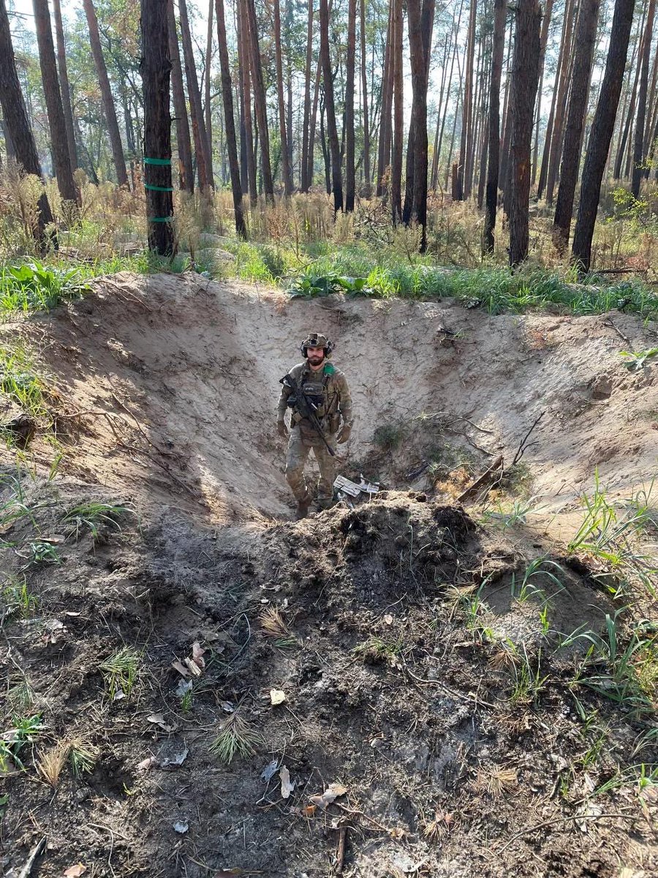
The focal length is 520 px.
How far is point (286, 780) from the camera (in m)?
2.16
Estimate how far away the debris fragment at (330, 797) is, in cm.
213.9
